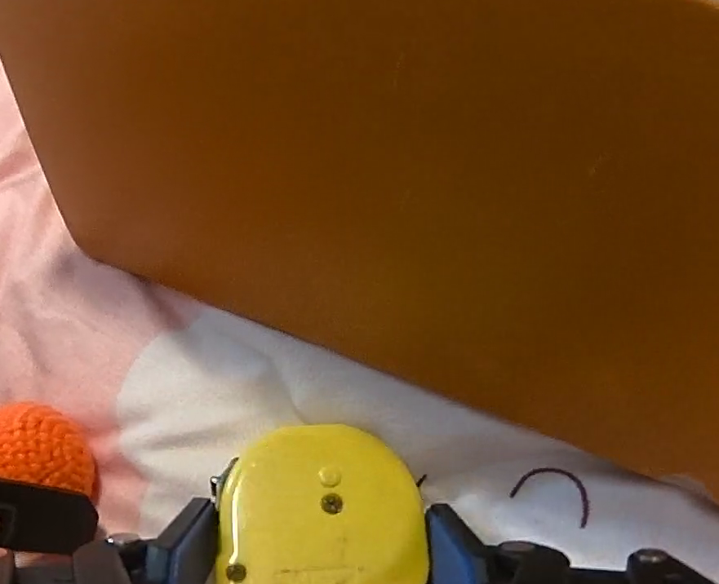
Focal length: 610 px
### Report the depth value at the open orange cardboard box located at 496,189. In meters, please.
I'd estimate 0.114 meters.

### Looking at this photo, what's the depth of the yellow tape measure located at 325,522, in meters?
Roughly 0.123 meters from the viewpoint.

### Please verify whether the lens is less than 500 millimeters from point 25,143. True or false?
true

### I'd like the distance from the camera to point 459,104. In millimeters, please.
Around 106 millimeters.

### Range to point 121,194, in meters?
Around 0.180 meters.

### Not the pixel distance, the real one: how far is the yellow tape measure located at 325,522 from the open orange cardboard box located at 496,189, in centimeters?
It's about 7.7 centimeters.

